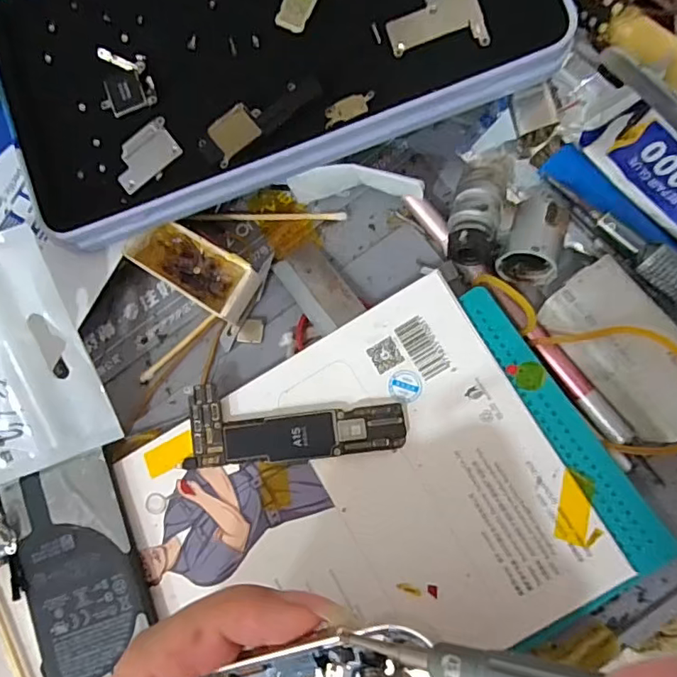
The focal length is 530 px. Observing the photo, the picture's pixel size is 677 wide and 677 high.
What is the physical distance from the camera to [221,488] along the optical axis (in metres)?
0.184

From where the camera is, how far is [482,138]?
0.690 feet

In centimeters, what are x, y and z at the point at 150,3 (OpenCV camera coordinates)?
(-6.9, -12.0, 19.2)

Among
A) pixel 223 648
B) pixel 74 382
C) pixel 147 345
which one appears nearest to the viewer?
pixel 223 648

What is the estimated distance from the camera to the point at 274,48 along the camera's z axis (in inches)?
7.44

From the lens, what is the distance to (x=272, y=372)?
19.2cm

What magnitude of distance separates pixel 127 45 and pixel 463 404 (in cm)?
17.5

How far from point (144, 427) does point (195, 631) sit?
3.57 inches

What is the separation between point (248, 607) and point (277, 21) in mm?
188

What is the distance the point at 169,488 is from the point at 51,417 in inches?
1.92

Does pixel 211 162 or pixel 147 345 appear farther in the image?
pixel 147 345

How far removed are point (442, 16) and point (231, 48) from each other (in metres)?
0.073

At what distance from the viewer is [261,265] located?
206mm

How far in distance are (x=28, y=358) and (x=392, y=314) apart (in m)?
0.128

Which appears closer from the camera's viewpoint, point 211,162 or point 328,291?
point 211,162

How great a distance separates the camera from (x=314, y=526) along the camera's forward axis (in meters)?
0.181

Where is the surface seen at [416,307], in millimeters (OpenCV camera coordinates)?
(27, -10, 192)

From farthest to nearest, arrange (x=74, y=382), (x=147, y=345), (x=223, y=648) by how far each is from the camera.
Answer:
(x=147, y=345), (x=74, y=382), (x=223, y=648)

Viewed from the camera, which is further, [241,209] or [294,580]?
[241,209]

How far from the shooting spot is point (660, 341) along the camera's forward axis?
181 millimetres

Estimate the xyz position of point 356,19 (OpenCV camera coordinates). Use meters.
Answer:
(0.005, -0.109, 0.190)

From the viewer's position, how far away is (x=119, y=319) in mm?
204

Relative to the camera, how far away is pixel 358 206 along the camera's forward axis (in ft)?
0.699
